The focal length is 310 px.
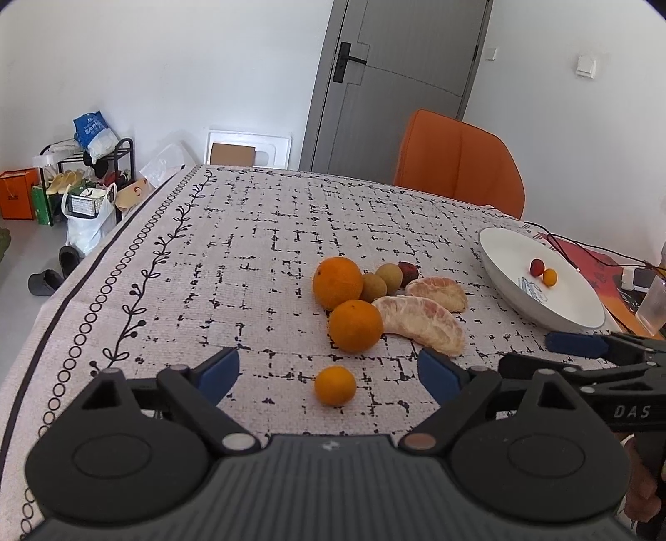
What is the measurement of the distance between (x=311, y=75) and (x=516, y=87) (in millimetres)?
1058

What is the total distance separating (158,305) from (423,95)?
1.783m

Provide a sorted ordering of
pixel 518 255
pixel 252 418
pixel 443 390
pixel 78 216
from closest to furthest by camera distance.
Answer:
1. pixel 443 390
2. pixel 252 418
3. pixel 518 255
4. pixel 78 216

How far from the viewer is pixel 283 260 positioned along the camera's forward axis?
0.935 ft

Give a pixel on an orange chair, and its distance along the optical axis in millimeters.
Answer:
(458, 166), 829 millimeters

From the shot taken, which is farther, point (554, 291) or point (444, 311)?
point (554, 291)

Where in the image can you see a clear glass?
[654, 307]

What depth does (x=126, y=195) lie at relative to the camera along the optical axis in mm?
1339

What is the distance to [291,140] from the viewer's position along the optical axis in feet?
5.226

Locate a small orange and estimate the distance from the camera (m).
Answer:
(335, 384), 0.173 m

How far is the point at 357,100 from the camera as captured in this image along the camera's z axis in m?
1.481

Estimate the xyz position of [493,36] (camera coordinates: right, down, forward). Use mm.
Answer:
(929, -1374, 1170)

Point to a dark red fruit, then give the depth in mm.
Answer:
[407,271], 291 mm

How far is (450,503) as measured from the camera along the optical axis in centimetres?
4.0

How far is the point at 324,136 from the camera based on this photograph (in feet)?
5.205

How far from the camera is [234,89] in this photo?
4.484 feet

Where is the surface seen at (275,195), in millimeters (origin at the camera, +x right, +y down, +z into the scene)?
(-74, -111, 408)

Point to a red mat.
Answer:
(587, 269)

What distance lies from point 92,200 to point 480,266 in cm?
159.4

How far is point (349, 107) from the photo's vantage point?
150.5cm

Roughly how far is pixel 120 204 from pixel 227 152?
644 mm

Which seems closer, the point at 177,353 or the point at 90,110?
the point at 177,353
